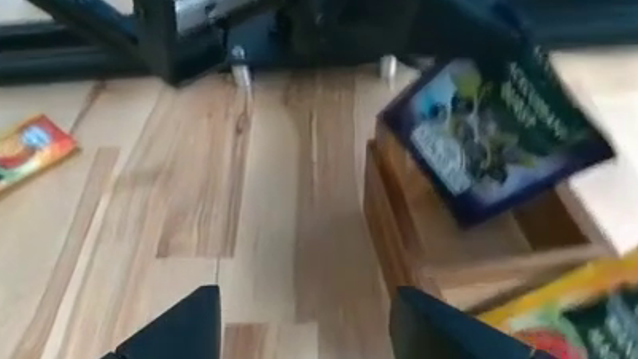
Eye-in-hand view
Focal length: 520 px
Input: Where's the dark tea packet at 492,118 relative to you, gripper frame, all three ways in inches?
Output: right by 2.9 / up by 0.9 / forward by 3.7
